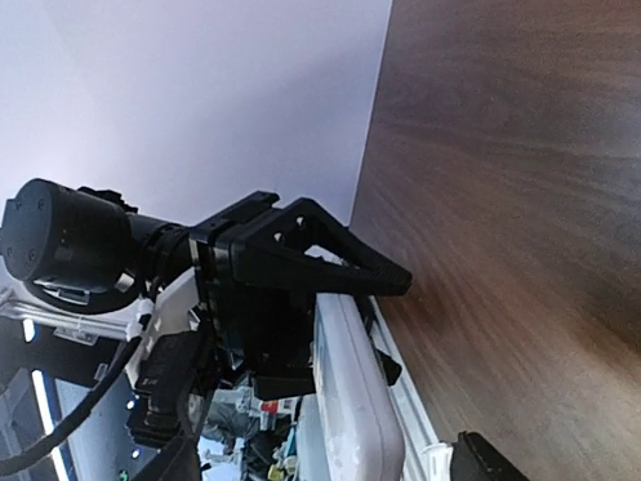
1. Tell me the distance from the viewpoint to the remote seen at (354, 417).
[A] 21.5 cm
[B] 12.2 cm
B
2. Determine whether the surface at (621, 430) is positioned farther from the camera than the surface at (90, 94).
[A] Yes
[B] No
B
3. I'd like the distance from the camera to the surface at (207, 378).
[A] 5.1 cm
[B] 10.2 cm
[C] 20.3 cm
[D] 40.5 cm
C
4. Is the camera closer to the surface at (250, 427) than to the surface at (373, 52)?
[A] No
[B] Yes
A
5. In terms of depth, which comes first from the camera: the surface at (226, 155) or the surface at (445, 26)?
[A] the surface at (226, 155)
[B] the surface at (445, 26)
B
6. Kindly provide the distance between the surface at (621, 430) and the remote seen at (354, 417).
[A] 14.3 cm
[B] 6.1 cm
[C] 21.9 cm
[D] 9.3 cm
A
